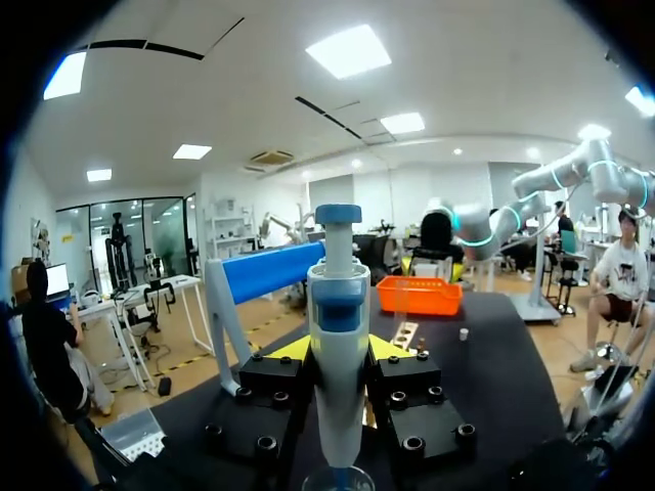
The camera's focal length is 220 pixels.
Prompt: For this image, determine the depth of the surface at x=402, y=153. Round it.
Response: approximately 165 inches

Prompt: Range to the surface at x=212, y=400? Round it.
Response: approximately 12 inches

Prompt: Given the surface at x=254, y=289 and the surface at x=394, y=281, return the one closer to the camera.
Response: the surface at x=254, y=289

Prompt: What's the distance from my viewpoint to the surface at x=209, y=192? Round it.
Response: approximately 163 inches

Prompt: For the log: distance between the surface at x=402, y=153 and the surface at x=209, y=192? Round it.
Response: approximately 172 inches

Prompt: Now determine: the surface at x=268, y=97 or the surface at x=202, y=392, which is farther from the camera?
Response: the surface at x=268, y=97

